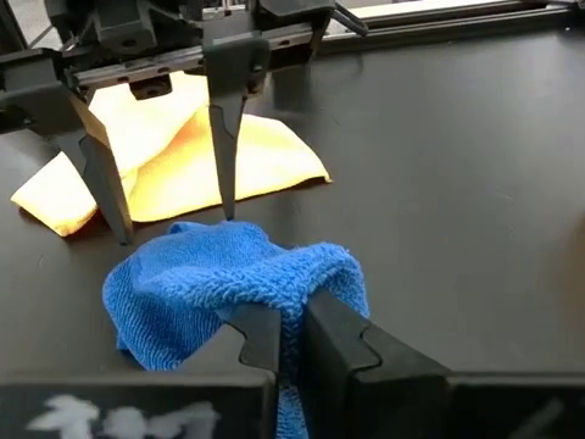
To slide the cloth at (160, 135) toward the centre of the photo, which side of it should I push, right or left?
Left.
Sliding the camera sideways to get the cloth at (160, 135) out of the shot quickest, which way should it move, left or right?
Right.
